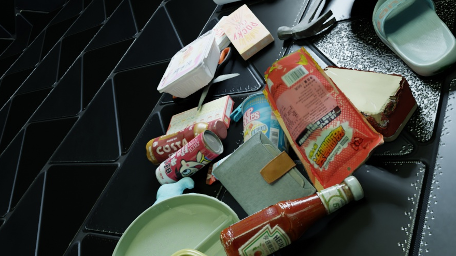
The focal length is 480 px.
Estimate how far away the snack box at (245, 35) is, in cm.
114.0
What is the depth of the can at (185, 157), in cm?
89.9
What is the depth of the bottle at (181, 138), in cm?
95.7
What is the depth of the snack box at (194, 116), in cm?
101.2
